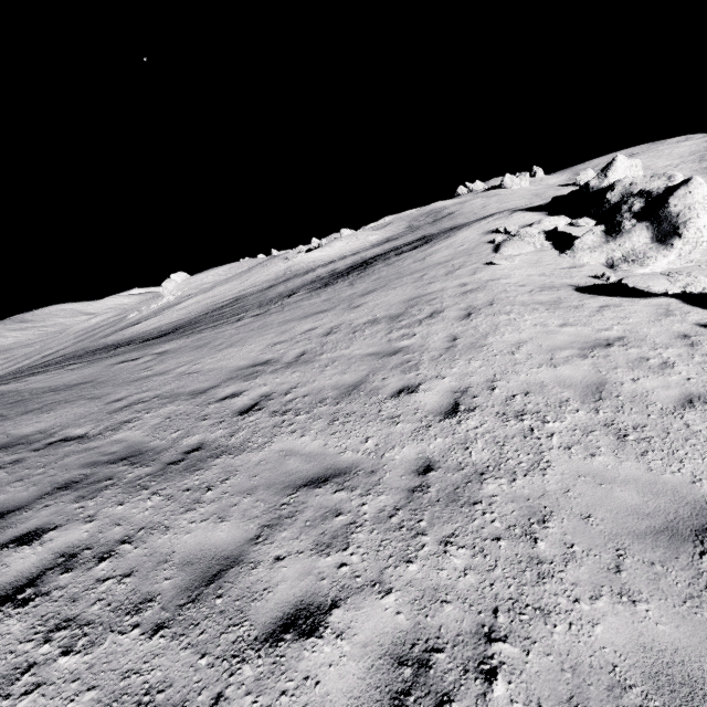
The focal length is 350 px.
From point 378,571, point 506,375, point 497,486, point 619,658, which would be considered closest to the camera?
point 619,658

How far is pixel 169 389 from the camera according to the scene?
9.70 metres

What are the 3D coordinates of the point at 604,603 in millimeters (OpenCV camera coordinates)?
(1979, 1970, 2783)

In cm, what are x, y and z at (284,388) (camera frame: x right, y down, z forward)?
(-155, 78, 793)

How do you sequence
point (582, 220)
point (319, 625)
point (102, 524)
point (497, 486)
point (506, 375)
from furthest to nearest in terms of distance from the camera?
point (582, 220)
point (506, 375)
point (102, 524)
point (497, 486)
point (319, 625)

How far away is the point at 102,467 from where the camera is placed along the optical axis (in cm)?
622

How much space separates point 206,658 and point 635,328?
8.63 meters

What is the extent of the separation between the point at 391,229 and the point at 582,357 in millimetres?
54384

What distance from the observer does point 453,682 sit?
2455 mm

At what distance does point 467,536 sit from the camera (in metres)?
3.56

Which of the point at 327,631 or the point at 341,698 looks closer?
the point at 341,698

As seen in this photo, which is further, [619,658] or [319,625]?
[319,625]

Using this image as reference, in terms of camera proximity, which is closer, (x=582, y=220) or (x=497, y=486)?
(x=497, y=486)

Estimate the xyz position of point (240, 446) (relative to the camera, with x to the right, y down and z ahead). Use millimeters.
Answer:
(-1953, 1610, 6098)

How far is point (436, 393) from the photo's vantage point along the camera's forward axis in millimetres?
6211

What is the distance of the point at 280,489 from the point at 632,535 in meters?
3.89

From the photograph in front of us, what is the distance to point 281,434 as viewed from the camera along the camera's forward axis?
6172 millimetres

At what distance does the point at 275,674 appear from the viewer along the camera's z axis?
266 centimetres

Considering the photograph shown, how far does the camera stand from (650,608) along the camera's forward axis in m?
2.71

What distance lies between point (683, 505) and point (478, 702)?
284 centimetres

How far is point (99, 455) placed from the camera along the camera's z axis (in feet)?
22.2

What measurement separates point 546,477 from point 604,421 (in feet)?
4.90

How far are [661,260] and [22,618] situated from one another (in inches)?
606
